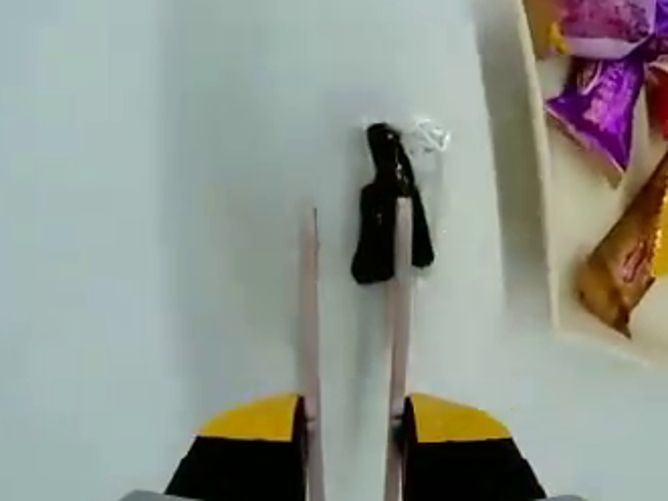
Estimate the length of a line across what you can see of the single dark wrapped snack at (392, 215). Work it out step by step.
Physical size ≈ 4.9 cm
Opposite edges: (392, 128), (392, 275)
Size in pixels = 275 - 128 = 147 px
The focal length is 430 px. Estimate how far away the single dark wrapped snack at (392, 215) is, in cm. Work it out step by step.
Distance = focal length * physical size / size in pixels = 430 * 4.9 / 147 = 14.3 cm
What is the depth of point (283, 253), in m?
0.14
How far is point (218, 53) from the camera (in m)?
0.14
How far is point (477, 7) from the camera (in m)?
0.14
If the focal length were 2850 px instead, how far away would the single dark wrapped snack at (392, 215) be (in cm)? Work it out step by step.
Distance = focal length * physical size / size in pixels = 2850 * 4.9 / 147 = 95.0 cm
